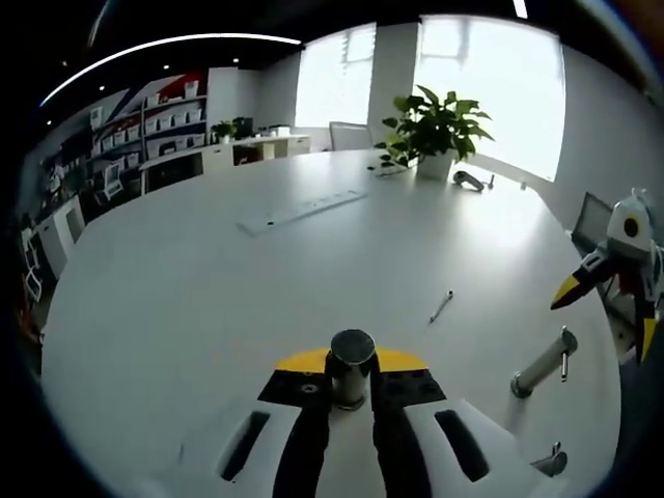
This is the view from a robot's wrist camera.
How far is the spot at pixel (421, 90) away from the potted plant @ (436, 130)? Measure in inches. Just the number. 6.8
In this picture, how far from the camera is the spot at pixel (518, 352)? Measure in inches. Just the number. 5.9
Is the spot at pixel (367, 255) or is the potted plant @ (436, 130) the farther one from the camera? potted plant @ (436, 130)
Which is at a greater distance from the camera, the spot at pixel (378, 257) or the spot at pixel (223, 297)? spot at pixel (378, 257)
Find the real distance, not the image one, between the spot at pixel (518, 352) and the spot at pixel (367, 255). Measure in inches. Just the number. 8.2
Please report the distance between the lens and the spot at pixel (421, 90). Measure in inches. Just the number. 23.9
what depth is the spot at pixel (359, 278) at
Measure in inches. Just the number. 9.2
Measure the spot at pixel (223, 297) to the spot at pixel (359, 278), straight line. Measure in inches. Just the number. 5.6
